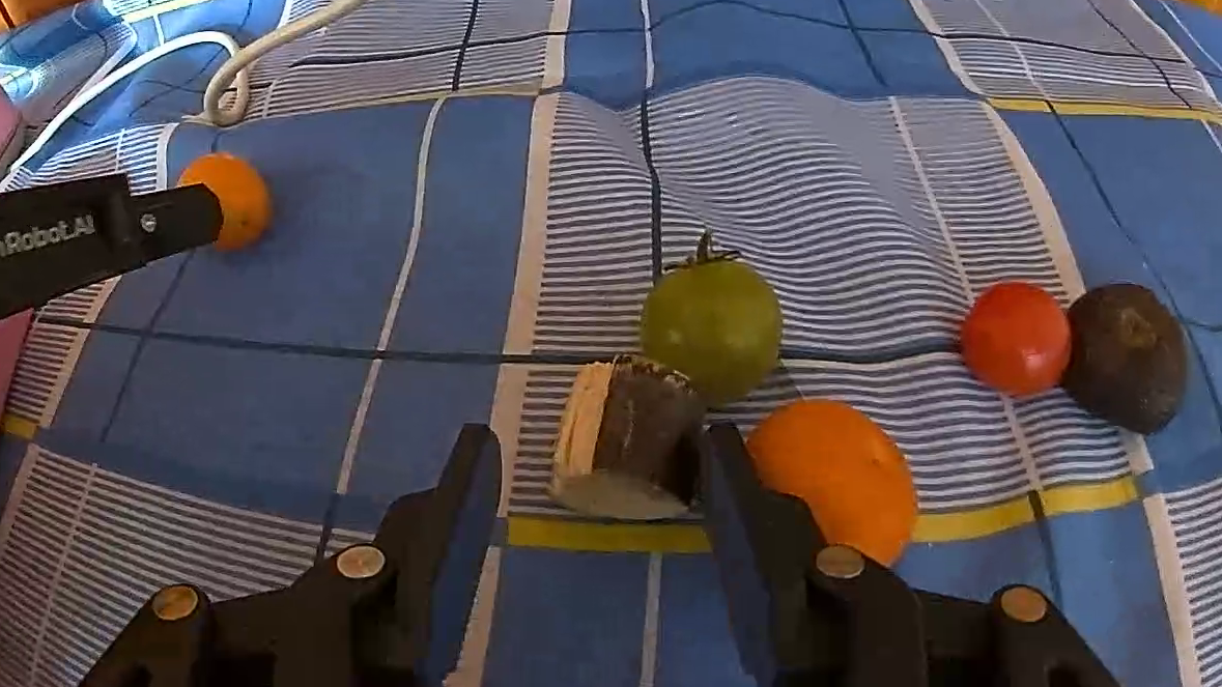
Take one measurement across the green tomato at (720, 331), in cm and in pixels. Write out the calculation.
Real size ≈ 3.4 cm
Endpoints: (654, 280), (773, 371)
Apparent size = √((773 − 654)² + (371 − 280)²) = 150 px
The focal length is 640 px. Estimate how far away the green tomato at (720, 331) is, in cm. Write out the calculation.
Distance from the camera = focal length × real size / apparent size = 640 × 3.4 / 150 = 14.5 cm
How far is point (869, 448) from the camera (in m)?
0.110
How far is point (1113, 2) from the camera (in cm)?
25.7
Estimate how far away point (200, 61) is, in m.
0.302
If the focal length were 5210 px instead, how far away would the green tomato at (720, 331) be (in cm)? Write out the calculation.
Distance from the camera = focal length × real size / apparent size = 5210 × 3.4 / 150 = 118.1 cm
